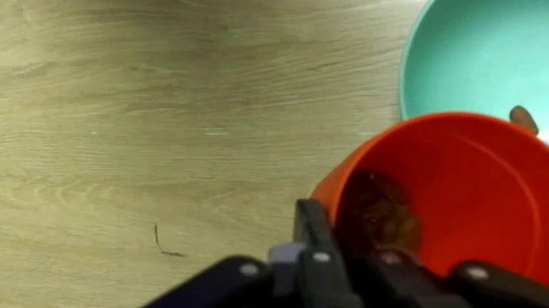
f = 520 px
Looking at this photo, what's the depth of the spot at pixel 150,153 in centimetres?

44.2

Looking at this photo, what's the depth of the spot at pixel 29,288 in centimetres?

50.7

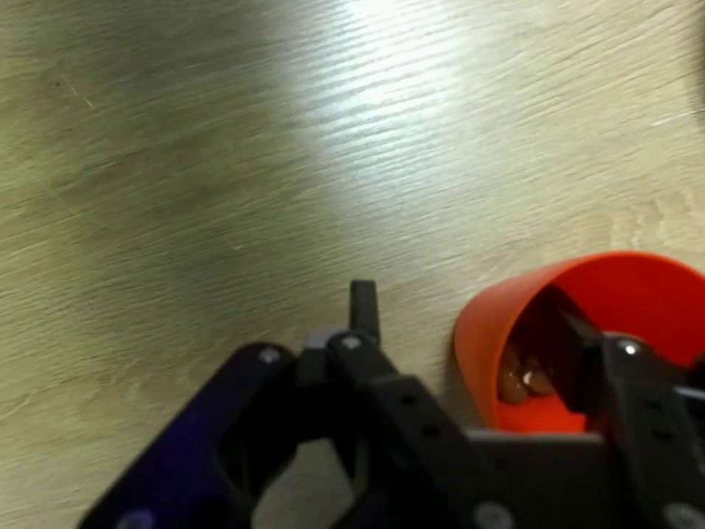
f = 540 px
Looking at this photo, what's the depth of the spot at pixel 521,125 in centimetres?

29.3

Looking at this photo, what's the depth of the spot at pixel 661,200 in centimetres?

29.3

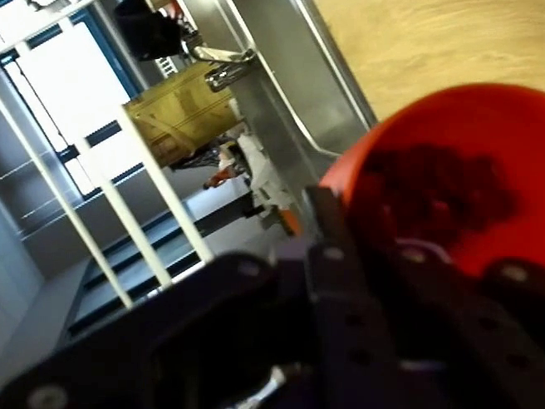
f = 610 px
Looking at this photo, what's the depth of the spot at pixel 65,268 in centimetres?

639.6

Looking at this photo, what's the depth of the spot at pixel 288,386 in centimetres?

9.6

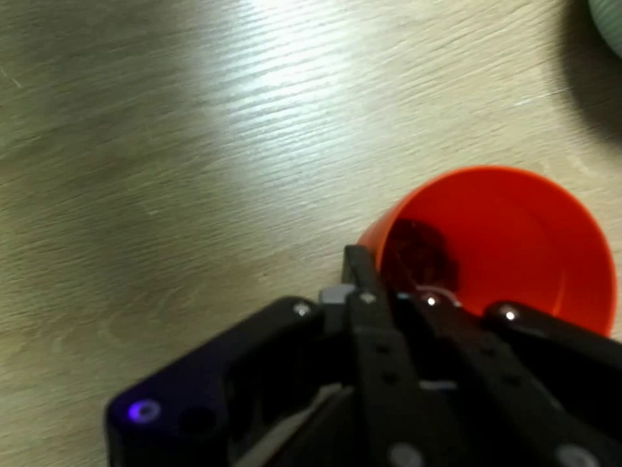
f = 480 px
Looking at this photo, what's the depth of the spot at pixel 84,175 in centimetres?

27.5

Looking at this photo, what's the depth of the spot at pixel 199,257 in centimetres?

28.1

